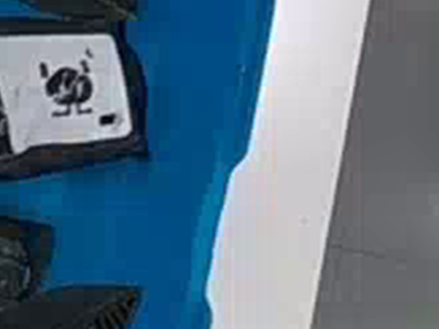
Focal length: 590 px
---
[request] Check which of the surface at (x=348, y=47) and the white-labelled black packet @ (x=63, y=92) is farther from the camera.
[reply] The surface at (x=348, y=47)
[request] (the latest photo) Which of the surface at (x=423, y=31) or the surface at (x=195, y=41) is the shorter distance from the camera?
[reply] The surface at (x=195, y=41)
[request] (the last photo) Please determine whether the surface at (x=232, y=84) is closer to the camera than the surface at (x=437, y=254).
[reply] Yes
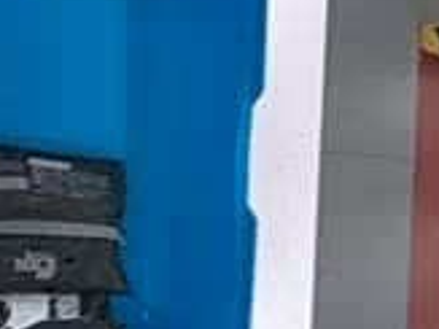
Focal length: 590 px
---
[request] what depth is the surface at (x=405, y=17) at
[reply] About 2.314 meters
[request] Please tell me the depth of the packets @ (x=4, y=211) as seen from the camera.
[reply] About 0.336 meters
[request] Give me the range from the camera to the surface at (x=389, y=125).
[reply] About 2.250 meters
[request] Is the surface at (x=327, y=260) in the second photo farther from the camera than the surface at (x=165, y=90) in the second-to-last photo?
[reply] Yes
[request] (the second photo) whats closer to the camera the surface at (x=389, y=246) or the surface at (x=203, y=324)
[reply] The surface at (x=203, y=324)
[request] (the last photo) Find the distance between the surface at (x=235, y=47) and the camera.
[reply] About 0.418 meters
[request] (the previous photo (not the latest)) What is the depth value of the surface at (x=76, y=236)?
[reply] About 0.365 meters
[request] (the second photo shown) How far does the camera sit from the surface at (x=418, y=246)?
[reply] About 2.562 meters
